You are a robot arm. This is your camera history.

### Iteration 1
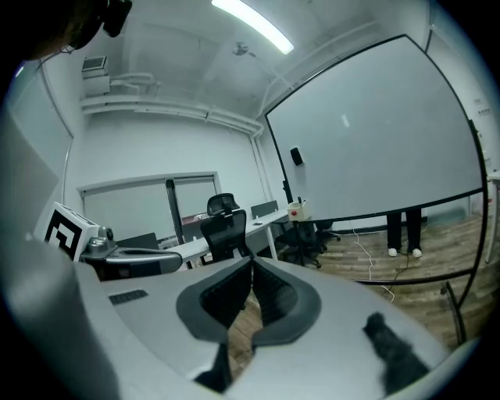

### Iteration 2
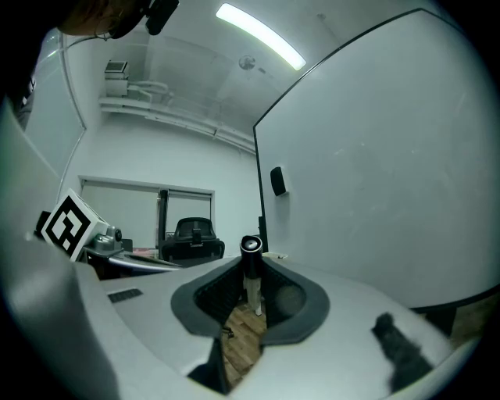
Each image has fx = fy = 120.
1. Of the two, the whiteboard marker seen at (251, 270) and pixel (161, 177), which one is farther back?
Pixel (161, 177)
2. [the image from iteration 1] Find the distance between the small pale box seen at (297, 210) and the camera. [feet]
2.2 feet
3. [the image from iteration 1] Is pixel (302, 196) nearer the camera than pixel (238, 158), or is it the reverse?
Pixel (302, 196)
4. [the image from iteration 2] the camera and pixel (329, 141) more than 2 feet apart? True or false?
False
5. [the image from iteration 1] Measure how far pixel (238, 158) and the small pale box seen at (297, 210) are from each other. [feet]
7.1 feet
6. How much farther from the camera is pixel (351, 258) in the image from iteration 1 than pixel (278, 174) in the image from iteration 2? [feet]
2.6 feet
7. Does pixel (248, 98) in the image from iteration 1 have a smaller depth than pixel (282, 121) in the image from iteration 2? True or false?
False
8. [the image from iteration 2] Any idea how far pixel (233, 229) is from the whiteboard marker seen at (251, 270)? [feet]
6.7 feet
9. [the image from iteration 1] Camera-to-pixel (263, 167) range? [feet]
9.6 feet
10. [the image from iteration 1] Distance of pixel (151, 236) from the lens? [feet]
4.0 feet
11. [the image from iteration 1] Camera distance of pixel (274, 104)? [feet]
8.1 feet
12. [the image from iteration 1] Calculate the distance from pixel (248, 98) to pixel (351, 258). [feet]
12.6 feet
